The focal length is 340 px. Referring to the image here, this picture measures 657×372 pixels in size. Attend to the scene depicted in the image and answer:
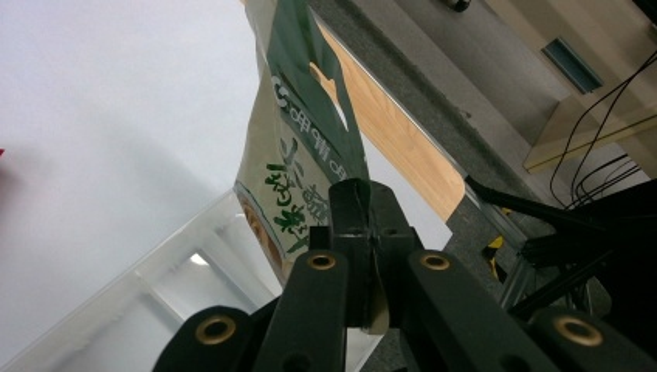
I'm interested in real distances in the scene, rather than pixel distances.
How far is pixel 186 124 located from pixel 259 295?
6.67 inches

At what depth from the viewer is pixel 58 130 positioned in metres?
0.272

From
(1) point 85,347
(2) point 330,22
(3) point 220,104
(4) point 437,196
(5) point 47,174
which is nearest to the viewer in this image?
(1) point 85,347

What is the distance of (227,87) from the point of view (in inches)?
13.49

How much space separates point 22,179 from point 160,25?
18.9 centimetres

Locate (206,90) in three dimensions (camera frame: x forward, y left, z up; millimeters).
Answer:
(333, 120, 94)

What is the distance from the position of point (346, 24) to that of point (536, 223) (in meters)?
1.101

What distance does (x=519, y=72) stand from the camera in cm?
164.7

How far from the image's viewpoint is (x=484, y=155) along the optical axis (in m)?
1.358

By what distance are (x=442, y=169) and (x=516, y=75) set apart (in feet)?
4.947

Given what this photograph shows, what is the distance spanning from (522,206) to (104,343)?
4.090ft

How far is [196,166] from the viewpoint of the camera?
0.996ft

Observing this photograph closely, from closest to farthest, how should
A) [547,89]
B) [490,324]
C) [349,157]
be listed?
1. [490,324]
2. [349,157]
3. [547,89]

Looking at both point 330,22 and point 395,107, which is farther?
point 330,22

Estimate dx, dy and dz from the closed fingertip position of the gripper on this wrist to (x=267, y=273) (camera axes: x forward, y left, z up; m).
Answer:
(0.182, 0.062, -0.071)

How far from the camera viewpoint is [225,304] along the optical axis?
273mm

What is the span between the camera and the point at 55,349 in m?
0.226

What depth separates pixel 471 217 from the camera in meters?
1.255

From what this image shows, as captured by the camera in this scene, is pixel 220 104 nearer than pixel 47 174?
No

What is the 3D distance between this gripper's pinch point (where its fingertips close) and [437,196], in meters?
0.334

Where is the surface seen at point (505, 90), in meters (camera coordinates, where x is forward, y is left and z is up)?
(1.553, -0.826, 0.440)

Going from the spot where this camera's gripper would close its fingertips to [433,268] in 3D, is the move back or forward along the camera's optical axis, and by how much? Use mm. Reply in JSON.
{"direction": "back", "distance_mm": 43}

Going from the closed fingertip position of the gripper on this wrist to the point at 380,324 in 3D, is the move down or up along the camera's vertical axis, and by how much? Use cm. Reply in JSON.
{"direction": "down", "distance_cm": 2.7}

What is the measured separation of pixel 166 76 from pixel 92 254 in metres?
0.174

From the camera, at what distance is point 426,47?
1452mm

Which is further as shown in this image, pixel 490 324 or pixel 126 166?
pixel 126 166

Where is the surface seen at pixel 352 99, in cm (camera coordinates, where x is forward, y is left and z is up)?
(42.3, -3.1, 10.7)
